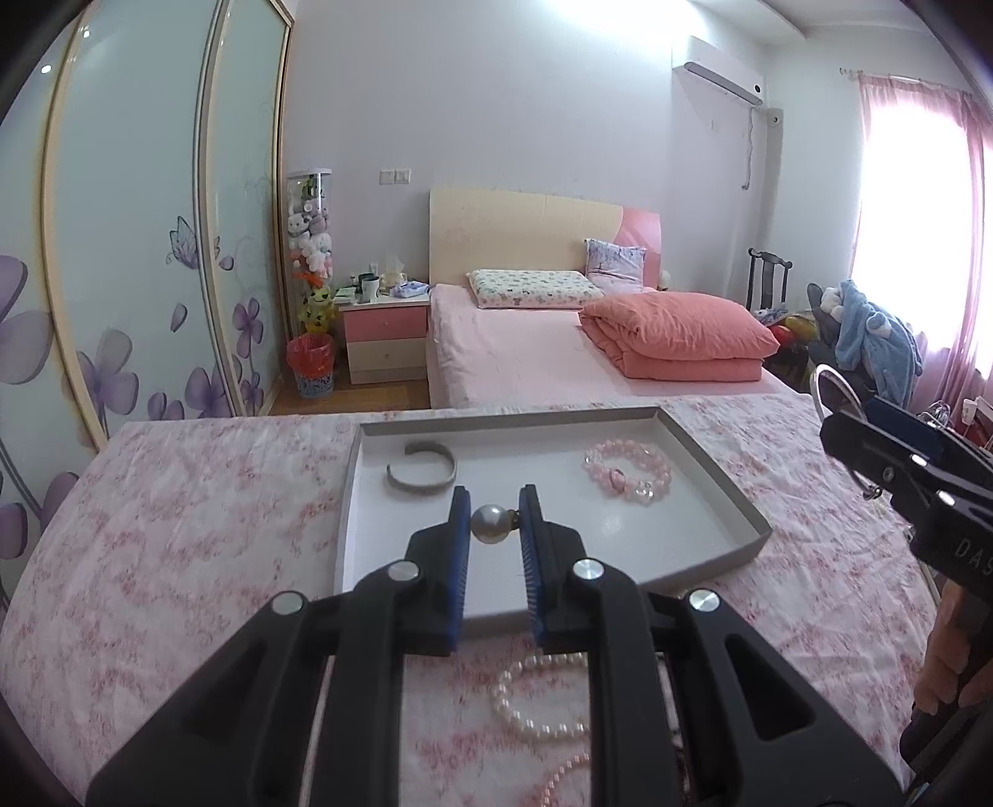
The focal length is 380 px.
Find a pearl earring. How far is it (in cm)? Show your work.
Location: (489, 523)
Opposite edges: (494, 504), (494, 544)
Size in pixels = 544 - 504 = 40 px
Physical size ≈ 1.3 cm
Distance = focal length × physical size / size in pixels = 380 × 1.3 / 40 = 12.3 cm
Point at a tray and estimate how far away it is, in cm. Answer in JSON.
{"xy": [723, 491], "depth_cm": 30.2}
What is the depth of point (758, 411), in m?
0.482
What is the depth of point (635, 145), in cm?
193.4
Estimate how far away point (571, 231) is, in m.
2.094
